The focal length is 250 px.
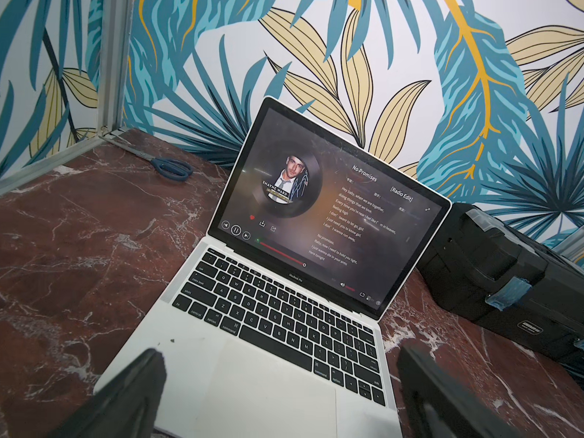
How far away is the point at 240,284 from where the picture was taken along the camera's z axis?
0.327 metres

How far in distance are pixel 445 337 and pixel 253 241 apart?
0.410m

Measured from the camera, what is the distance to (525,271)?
48.7 centimetres

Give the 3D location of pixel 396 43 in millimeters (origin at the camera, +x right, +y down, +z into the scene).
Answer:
(199, -316, 483)

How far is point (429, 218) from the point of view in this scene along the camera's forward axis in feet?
1.219

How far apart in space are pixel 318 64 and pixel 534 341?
29.56 inches

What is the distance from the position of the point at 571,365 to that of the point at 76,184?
1.136 m

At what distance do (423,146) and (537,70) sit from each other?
0.236 meters

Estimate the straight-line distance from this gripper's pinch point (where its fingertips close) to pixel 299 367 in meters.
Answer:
0.218

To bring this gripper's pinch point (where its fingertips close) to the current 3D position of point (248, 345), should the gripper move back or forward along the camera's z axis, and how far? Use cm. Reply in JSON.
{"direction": "forward", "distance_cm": 17.7}

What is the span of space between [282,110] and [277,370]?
29.8cm

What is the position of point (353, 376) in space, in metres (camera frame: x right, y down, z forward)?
(0.076, 0.184, 0.309)

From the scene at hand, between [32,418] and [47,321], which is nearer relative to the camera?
[32,418]

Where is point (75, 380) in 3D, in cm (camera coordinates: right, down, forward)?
(-17.4, 12.1, 18.9)

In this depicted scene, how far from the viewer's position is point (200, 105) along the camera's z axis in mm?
516

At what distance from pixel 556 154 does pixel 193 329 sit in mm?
850

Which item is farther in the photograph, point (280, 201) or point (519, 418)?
point (519, 418)

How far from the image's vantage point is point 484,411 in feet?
0.213

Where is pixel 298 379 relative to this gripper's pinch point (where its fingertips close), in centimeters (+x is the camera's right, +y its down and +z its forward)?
(1.1, 11.6, 17.6)

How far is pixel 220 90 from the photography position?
0.504m

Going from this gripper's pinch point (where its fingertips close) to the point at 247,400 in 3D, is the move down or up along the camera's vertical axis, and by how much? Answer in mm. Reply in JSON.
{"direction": "down", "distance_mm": 113}

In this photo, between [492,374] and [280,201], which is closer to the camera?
[280,201]

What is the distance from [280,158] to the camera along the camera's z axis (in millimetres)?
343

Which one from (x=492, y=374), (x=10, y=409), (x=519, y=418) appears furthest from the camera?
(x=492, y=374)

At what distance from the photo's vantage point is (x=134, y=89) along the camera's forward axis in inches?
19.52

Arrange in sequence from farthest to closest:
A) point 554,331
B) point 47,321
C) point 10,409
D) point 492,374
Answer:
point 554,331, point 492,374, point 47,321, point 10,409

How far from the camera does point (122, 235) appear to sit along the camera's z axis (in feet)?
0.998
